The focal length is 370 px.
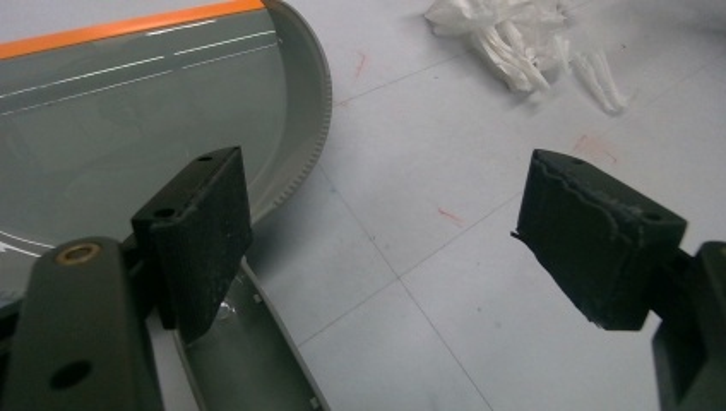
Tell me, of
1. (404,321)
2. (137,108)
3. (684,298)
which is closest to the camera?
(684,298)

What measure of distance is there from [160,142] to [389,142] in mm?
108

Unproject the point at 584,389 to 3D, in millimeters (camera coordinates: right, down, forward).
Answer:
(92, 77, 154)

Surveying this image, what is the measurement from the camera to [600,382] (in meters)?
0.156

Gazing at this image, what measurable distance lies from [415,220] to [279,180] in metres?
0.064

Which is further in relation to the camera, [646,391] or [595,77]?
[595,77]

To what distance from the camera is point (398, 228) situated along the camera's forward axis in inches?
6.73

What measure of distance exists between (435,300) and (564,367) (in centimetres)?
6.1

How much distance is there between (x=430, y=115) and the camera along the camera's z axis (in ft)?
0.676

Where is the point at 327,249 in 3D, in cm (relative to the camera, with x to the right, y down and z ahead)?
(-1.5, 1.9, 16.0)

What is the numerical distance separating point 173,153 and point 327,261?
0.279 ft

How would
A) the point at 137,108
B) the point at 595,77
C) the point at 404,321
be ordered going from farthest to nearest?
the point at 595,77 → the point at 137,108 → the point at 404,321

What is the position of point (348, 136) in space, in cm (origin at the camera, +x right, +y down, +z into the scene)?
(-0.8, -3.5, 18.9)

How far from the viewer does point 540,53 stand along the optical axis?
21.6cm

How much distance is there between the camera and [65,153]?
15.7 cm

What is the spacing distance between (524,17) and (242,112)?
0.558 ft

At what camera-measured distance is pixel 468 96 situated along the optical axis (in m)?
0.218

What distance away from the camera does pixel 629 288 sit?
74mm

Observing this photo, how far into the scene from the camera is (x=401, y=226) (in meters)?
0.172

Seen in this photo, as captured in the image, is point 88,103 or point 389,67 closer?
point 88,103

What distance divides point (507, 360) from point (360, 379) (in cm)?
6.3

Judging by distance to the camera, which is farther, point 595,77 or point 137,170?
point 595,77

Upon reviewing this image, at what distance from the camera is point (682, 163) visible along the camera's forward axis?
0.747ft
